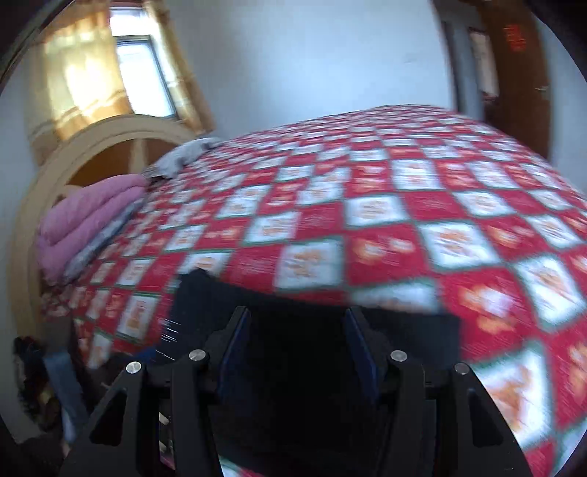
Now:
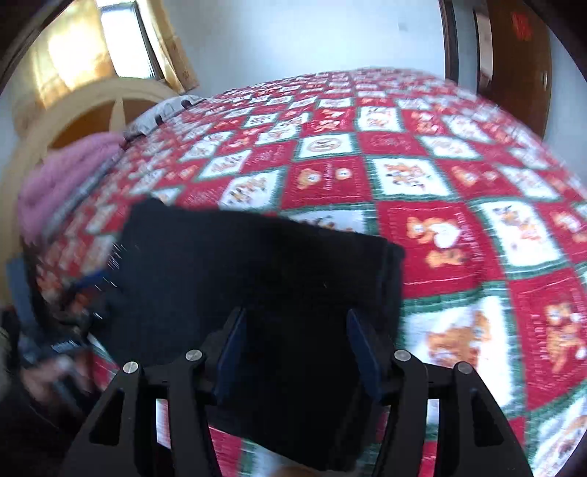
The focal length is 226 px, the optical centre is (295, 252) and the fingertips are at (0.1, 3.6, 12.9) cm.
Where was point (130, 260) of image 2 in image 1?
[186, 335]
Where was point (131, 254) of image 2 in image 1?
[186, 329]
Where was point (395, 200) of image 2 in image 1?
[450, 272]
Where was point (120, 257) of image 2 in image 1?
[173, 330]
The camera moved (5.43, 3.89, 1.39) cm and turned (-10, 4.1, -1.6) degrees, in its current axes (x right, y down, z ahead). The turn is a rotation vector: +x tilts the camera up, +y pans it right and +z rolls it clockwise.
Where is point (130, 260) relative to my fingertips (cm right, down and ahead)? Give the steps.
Same point in image 1: (186, 335)
Lens distortion: too large to triangulate
Estimated depth ≈ 19.3 cm
Right of the camera ≈ -17.6 cm
Down from the camera ≈ 0.8 cm
Offset = (right, down, depth) - fingertips = (-17.6, 0.8, 19.3) - (0.1, 3.6, 12.9) = (-17.7, -2.8, 6.4) cm
Between the fingers? no
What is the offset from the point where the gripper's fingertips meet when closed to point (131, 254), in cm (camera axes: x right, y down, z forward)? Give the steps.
Same point in image 1: (186, 329)
Lens distortion: too large to triangulate
Estimated depth ≈ 19.6 cm
Right of the camera ≈ -17.7 cm
Down from the camera ≈ 0.3 cm
Offset = (right, down, depth) - fingertips = (-17.7, 0.3, 19.6) - (0.1, 3.6, 12.9) = (-17.8, -3.3, 6.7) cm
Between the fingers? no
